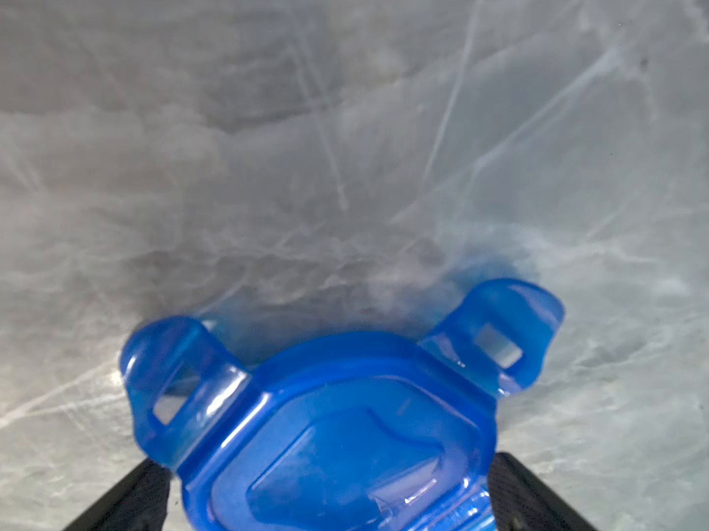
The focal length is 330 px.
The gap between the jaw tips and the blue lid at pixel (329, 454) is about 0.013 m.
